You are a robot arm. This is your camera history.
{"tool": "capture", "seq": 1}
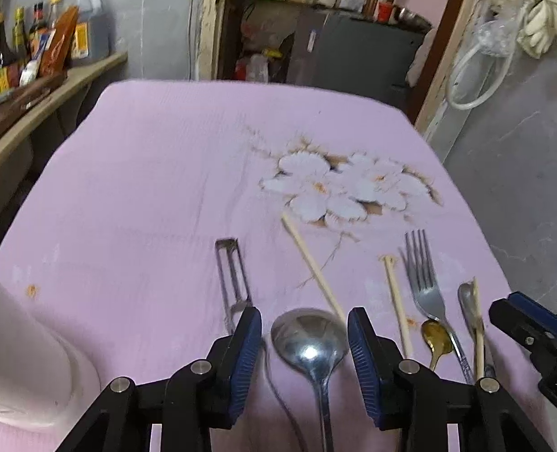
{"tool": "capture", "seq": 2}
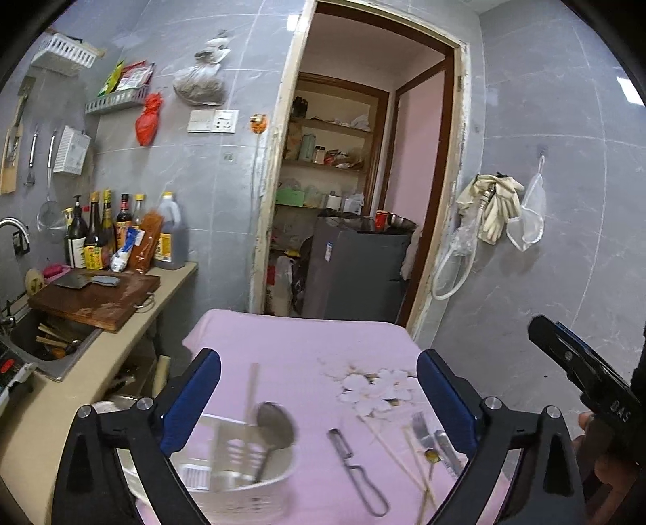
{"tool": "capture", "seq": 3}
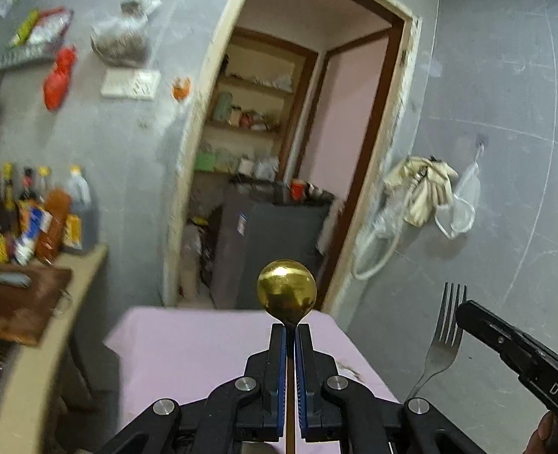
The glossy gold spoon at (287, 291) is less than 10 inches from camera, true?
yes

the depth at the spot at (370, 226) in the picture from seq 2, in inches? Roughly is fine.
56 inches

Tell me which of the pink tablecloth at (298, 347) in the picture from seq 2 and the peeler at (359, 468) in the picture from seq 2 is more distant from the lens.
the pink tablecloth

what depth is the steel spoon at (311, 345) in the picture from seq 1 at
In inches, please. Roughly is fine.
5 inches

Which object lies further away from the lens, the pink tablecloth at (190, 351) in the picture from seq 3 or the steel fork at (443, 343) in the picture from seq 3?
the pink tablecloth

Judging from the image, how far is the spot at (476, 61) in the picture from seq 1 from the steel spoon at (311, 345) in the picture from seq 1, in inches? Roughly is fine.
36 inches

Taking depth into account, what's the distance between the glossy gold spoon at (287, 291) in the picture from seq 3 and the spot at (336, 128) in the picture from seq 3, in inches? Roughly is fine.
67 inches

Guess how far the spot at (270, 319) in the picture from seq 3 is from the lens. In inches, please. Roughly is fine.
23 inches

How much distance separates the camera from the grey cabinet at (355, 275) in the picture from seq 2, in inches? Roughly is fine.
53 inches

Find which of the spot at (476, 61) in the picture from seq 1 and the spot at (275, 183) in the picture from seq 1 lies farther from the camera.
the spot at (476, 61) in the picture from seq 1

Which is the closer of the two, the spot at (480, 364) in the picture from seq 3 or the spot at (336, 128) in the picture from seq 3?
the spot at (480, 364) in the picture from seq 3

